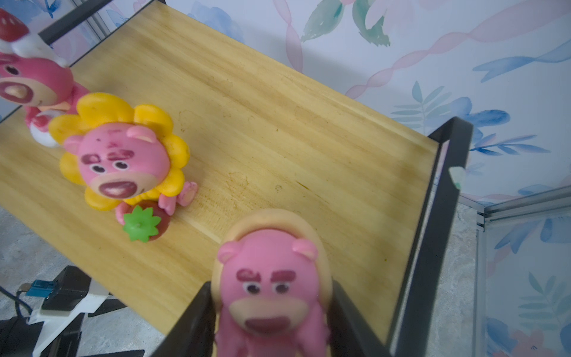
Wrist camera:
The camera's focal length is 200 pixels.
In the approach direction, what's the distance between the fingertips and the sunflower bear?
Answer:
1.8 cm in the pointing direction.
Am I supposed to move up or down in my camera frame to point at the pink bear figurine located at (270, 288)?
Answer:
Head up to aim at the pink bear figurine located at (270, 288).
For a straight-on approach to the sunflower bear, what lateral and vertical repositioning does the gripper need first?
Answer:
6.0 cm left and 5.7 cm up should do it.
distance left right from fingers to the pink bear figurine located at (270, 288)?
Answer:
Something like 0.1 cm right.
